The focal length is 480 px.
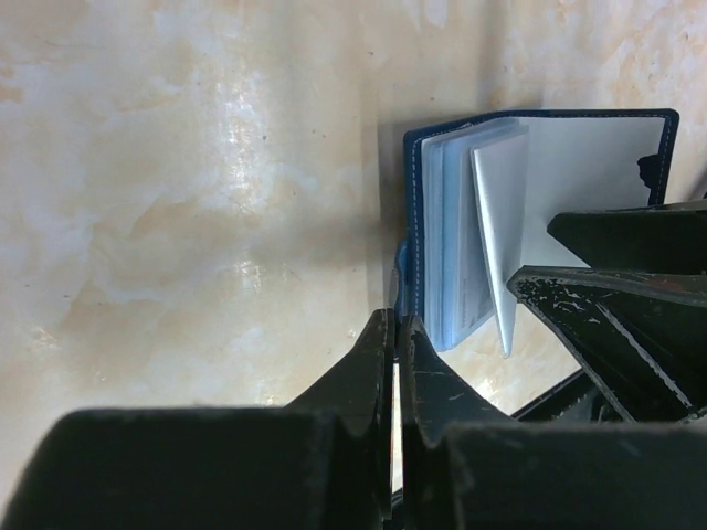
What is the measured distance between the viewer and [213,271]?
0.542ft

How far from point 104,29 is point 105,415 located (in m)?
0.126

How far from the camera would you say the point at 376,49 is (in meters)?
0.175

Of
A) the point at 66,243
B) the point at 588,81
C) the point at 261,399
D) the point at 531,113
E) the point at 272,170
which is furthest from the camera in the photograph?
the point at 588,81

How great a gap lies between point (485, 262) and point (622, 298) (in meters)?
0.061

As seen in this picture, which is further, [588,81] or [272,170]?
[588,81]

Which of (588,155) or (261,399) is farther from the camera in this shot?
(588,155)

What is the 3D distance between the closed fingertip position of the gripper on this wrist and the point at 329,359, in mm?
68

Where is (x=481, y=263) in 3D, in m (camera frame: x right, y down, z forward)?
(0.058, -0.001, 0.214)

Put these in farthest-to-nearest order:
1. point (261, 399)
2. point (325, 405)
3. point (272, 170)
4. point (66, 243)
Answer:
1. point (261, 399)
2. point (272, 170)
3. point (66, 243)
4. point (325, 405)

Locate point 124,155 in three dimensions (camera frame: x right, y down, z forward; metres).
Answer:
(-0.064, -0.031, 0.139)

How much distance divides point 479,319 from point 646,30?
216 millimetres

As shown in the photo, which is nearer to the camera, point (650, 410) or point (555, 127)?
point (650, 410)

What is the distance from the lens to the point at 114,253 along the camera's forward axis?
0.146 m

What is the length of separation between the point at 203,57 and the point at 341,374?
104 mm

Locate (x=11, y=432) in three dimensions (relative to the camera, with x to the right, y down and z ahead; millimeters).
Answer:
(-98, 48, 145)

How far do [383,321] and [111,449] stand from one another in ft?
0.337

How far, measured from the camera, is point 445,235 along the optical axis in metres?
0.193

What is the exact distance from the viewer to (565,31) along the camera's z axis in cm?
23.4

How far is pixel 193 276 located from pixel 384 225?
0.080 meters

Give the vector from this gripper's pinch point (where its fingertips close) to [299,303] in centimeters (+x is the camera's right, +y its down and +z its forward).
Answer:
(-3.4, -0.4, 4.2)

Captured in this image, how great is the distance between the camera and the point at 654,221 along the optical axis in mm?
201

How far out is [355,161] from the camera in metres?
0.185

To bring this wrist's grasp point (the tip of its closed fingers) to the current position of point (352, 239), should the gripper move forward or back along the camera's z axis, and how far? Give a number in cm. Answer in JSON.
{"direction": "forward", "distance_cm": 4.7}

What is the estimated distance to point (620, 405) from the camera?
0.579 ft

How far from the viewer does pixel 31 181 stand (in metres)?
0.129

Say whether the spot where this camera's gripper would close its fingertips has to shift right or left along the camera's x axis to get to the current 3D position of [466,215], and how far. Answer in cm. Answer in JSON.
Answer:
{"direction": "right", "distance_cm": 3.4}
